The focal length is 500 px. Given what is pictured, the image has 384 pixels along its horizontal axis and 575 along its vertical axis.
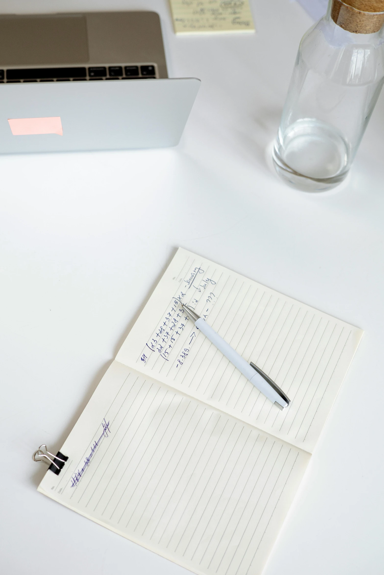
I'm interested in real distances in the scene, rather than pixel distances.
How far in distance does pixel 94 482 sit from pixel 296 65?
2.03 feet

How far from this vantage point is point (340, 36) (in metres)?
0.67

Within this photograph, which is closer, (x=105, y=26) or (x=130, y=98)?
(x=130, y=98)

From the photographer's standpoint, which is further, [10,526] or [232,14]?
[232,14]

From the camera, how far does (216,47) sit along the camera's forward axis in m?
0.90

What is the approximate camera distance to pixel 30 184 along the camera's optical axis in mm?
748

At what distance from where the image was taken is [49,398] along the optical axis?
23.8 inches

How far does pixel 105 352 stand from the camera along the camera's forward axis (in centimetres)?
64

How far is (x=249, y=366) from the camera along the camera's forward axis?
0.62m

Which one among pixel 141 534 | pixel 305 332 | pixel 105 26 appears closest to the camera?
pixel 141 534

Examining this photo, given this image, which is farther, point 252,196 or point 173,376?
point 252,196

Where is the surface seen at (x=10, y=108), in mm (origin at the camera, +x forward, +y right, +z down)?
(646, -232, -230)

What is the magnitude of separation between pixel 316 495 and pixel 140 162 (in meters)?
0.53

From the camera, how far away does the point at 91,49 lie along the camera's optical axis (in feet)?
2.57

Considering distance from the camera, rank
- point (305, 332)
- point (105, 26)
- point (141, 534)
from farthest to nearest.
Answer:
point (105, 26)
point (305, 332)
point (141, 534)

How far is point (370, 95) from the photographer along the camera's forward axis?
0.71 m

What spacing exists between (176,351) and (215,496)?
18 centimetres

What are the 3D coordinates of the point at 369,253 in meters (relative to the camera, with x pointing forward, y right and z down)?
(0.74, 0.26, -0.05)

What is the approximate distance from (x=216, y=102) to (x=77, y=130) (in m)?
0.26

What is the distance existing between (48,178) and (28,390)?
33 centimetres

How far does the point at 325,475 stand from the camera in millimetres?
590

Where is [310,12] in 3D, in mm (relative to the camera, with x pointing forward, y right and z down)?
(957, 226, -523)

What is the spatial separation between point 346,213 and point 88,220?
0.39 m
